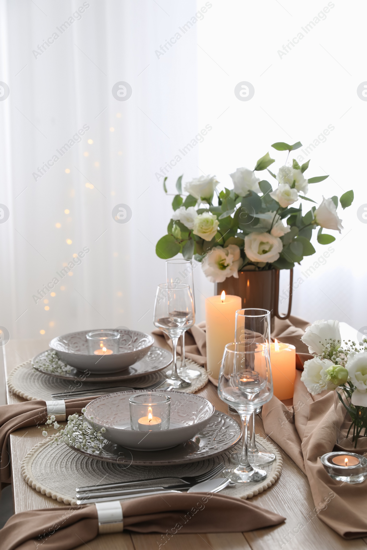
(1) Is the silver fork @ [134, 484] less than 5.7 feet out from the lens? Answer yes or no.
Solution: yes
(2) quick check: the point at [175, 243] or the wine glass @ [262, 337] closer to cam?
Solution: The wine glass @ [262, 337] is closer to the camera.
(3) Is the embossed ceramic plate @ [180, 454] farther from the camera than the point at [271, 280], or is it the other way around?
Solution: The point at [271, 280].
(4) Roughly how far is the wine glass @ [262, 337] from the woven round placemat @ [87, 471] in the actual scene, in feet?
Solution: I'd say 1.0 feet.
